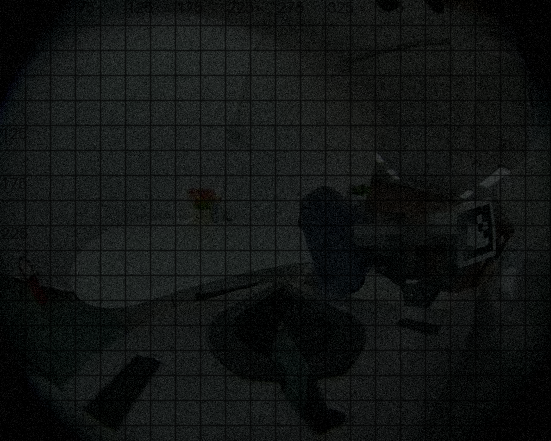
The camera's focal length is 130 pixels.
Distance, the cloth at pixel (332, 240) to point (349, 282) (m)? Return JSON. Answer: {"answer_m": 0.068}
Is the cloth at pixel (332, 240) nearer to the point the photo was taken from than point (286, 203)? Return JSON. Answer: {"answer": true}
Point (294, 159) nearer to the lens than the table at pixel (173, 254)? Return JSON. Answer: {"answer": false}
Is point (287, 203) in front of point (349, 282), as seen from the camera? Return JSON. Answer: {"answer": false}
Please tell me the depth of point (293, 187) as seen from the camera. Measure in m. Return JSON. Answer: {"answer_m": 1.033}
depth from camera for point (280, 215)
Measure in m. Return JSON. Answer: {"answer_m": 1.065}
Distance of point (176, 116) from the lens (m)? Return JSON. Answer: {"answer_m": 0.490}
